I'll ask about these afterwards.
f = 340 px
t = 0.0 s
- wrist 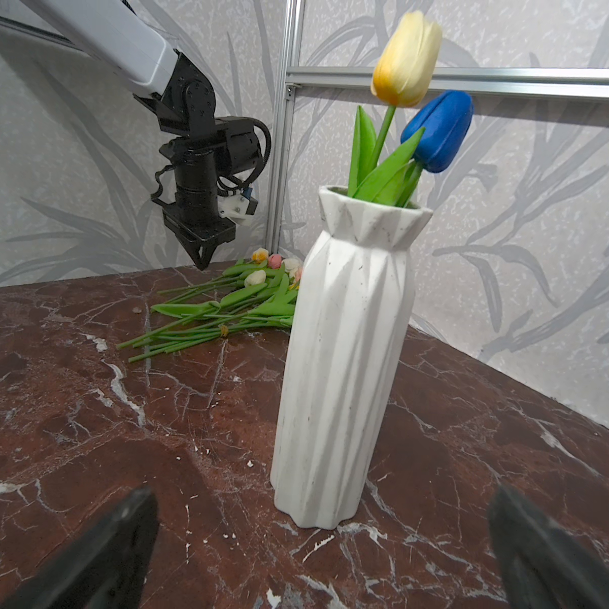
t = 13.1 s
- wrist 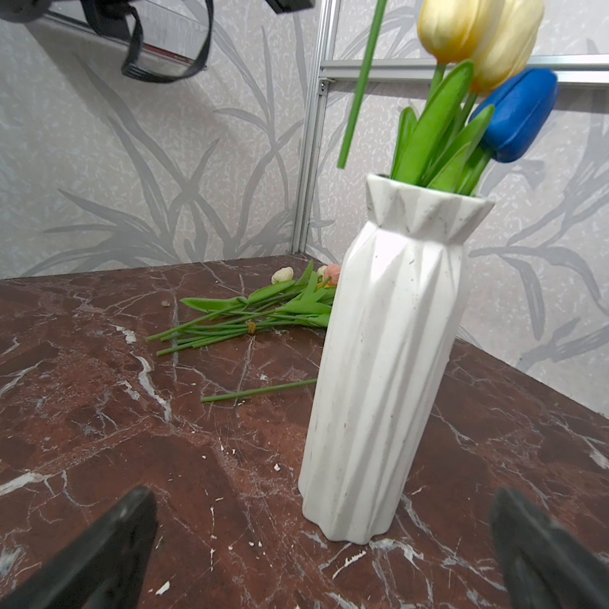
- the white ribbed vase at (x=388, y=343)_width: 75 millimeters.
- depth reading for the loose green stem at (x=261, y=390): 391 millimeters.
